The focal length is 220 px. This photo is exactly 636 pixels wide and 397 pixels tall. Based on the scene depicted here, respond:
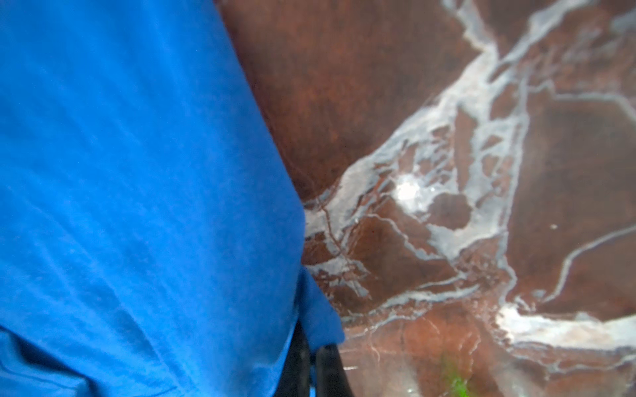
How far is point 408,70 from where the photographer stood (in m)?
0.057

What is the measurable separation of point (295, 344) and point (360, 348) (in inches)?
1.61

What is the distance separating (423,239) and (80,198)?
115mm

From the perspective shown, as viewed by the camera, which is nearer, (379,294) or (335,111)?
(335,111)

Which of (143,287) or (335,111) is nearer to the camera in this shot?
(335,111)

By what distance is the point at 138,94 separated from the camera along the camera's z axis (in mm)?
60

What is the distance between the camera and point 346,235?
7.8 centimetres

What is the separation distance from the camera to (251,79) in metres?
0.061

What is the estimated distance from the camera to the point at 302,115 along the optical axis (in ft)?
0.208

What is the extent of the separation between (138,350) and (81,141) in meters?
0.092

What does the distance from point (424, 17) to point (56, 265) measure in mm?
146

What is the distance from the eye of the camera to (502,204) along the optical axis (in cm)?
6.9

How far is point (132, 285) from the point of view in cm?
8.6

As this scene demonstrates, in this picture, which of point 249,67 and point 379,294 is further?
point 379,294

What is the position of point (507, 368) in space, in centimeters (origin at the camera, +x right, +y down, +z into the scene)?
(8.8, 7.1, 10.0)

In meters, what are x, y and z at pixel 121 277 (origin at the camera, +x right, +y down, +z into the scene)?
(-0.072, 0.028, 0.085)

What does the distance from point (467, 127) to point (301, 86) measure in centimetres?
4.7

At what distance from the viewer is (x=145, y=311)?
9.0 cm

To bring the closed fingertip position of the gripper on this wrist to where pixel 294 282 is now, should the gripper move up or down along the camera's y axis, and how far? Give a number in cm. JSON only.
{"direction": "up", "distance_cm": 2.2}

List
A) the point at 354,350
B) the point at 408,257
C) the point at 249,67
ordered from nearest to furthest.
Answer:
the point at 249,67
the point at 408,257
the point at 354,350

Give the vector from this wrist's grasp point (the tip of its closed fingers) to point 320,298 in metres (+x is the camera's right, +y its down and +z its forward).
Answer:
(0.005, -0.014, -0.006)

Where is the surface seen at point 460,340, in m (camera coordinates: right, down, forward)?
(0.064, 0.056, 0.095)

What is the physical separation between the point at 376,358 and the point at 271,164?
9.6 centimetres

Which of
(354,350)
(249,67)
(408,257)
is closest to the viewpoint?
(249,67)

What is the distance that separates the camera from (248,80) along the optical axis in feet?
0.199

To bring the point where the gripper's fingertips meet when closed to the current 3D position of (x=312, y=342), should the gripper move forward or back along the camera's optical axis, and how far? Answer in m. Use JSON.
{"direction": "back", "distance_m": 0.017}

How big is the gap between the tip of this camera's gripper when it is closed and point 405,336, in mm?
42
